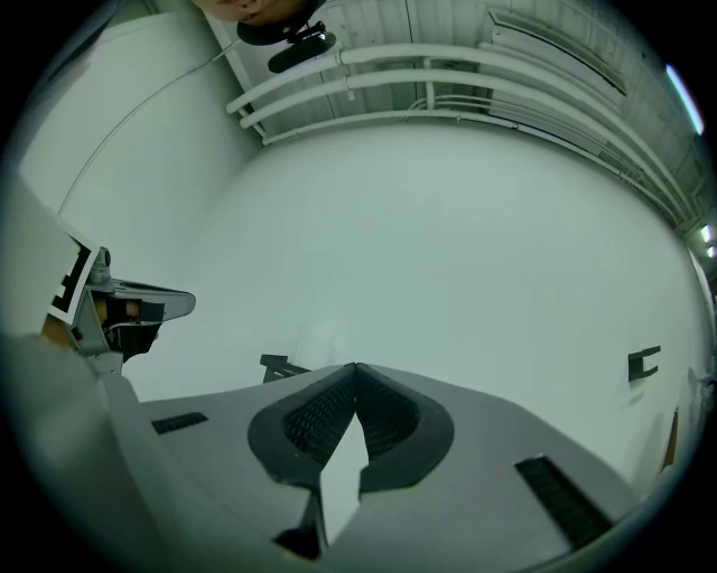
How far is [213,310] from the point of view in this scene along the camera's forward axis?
48.8cm

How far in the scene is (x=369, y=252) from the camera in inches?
18.29

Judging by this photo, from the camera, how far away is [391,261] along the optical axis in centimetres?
43.9

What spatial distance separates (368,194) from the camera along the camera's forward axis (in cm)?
57.9

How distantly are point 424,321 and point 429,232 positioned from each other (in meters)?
0.261

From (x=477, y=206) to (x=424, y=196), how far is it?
18.7 centimetres

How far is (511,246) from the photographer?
0.388 meters

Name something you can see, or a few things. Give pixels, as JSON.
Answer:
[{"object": "holder", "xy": [279, 366]}]

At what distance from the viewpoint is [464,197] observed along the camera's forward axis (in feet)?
1.631

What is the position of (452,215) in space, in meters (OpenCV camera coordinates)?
(0.290, -0.216, 0.471)

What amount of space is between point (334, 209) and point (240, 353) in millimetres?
550

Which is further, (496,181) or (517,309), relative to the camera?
(496,181)

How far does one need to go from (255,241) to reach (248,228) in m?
0.119

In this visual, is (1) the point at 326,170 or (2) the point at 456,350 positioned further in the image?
(1) the point at 326,170

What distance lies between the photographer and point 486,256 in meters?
0.392

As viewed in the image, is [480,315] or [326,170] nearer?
[480,315]

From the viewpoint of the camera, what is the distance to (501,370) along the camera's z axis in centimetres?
27.7

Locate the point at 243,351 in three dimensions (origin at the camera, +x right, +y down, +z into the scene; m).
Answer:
(-0.324, 0.189, 0.402)
